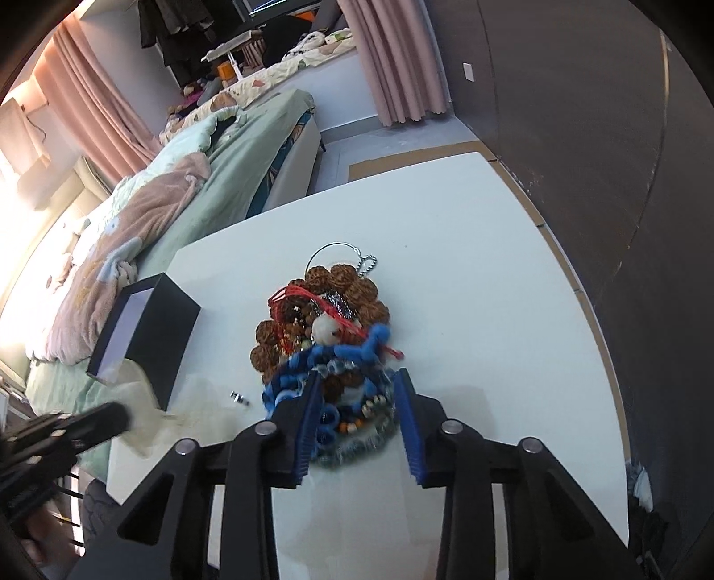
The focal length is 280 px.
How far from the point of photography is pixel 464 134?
1.163 metres

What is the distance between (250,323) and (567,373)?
0.230m

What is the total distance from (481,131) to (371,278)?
50.84 inches

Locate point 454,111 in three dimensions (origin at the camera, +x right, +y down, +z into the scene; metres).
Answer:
(0.600, -1.198, 1.309)

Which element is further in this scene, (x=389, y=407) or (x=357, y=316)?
(x=357, y=316)

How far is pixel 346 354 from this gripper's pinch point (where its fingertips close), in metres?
0.017

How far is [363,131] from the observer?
1.501 m

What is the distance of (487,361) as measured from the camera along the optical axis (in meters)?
0.138

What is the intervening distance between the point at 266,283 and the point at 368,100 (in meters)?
1.658

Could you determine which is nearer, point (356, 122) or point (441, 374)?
point (441, 374)

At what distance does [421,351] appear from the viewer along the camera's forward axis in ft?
0.513

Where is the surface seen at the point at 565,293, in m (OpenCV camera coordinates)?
(0.132, -0.008, 0.137)

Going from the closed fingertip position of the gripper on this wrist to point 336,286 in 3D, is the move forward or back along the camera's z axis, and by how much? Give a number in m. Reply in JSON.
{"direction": "forward", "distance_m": 0.044}

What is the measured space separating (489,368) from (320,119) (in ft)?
5.909

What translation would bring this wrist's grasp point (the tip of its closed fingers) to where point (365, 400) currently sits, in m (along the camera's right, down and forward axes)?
(0.003, 0.013, 0.008)

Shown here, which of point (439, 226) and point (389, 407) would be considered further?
point (439, 226)

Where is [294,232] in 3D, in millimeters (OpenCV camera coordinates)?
(-64, -74, 269)

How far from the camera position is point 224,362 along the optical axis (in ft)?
0.668

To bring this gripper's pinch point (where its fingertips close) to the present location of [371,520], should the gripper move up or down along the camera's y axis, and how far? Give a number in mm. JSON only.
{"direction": "down", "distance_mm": 74}

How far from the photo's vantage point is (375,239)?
0.731 feet

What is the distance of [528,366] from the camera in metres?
0.126

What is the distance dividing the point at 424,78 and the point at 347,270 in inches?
62.67

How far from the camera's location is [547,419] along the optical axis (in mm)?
107

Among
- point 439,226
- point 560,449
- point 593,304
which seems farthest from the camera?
point 593,304

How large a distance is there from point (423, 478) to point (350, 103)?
71.83 inches

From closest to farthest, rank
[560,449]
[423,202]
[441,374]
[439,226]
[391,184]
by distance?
[560,449], [441,374], [439,226], [423,202], [391,184]

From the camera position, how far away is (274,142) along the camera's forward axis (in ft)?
2.626
